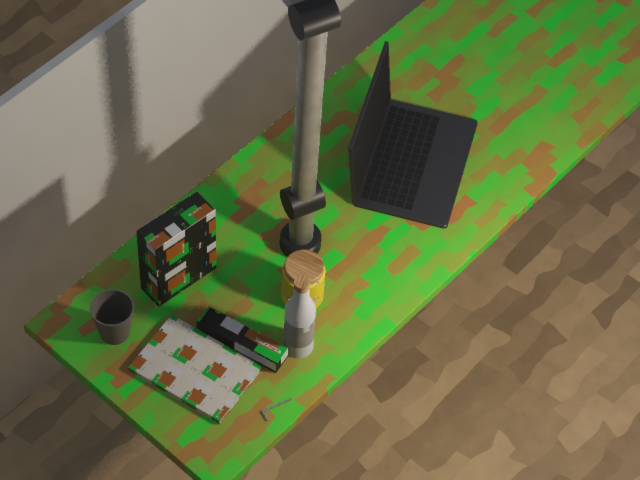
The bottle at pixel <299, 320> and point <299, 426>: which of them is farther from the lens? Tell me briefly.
Point <299, 426> sits farther back.
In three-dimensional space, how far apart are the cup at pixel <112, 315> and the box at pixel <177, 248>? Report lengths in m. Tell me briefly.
0.20 m
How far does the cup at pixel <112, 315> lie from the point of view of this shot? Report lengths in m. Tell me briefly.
About 3.42 m from the camera.
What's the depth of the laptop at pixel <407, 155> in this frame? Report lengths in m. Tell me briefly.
Approximately 3.69 m.
